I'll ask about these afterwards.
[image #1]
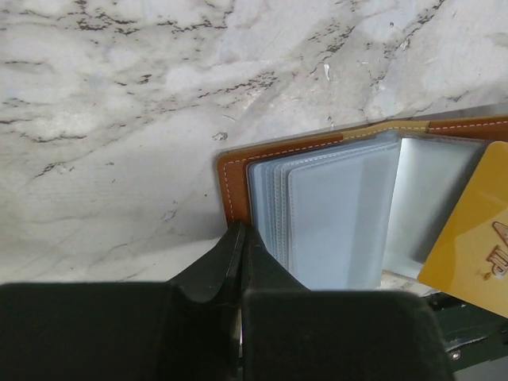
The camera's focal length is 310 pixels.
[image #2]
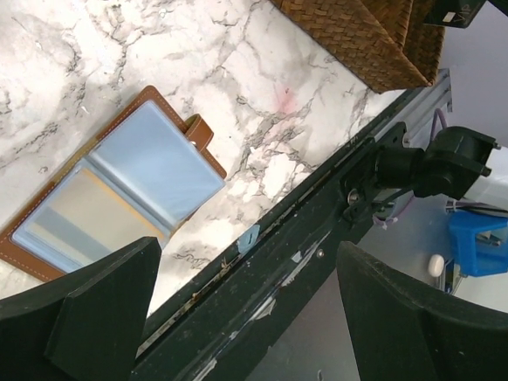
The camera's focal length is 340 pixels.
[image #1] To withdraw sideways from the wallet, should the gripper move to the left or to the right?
left
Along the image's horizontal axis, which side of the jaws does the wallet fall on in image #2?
left
